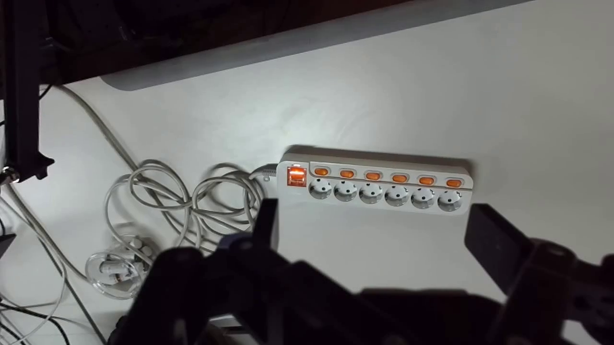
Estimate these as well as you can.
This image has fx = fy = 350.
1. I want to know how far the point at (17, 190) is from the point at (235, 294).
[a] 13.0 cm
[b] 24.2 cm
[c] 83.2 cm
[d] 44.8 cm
c
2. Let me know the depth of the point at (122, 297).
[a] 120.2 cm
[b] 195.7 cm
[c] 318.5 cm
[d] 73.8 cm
d
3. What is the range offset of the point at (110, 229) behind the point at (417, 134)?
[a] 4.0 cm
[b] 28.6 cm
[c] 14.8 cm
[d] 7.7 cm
c
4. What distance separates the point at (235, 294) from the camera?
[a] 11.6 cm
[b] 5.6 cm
a
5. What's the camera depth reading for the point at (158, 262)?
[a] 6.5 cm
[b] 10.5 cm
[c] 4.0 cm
b
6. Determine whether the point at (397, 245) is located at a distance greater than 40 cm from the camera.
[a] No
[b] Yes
b
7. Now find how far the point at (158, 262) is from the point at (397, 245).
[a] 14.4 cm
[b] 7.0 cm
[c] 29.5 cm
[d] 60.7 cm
d
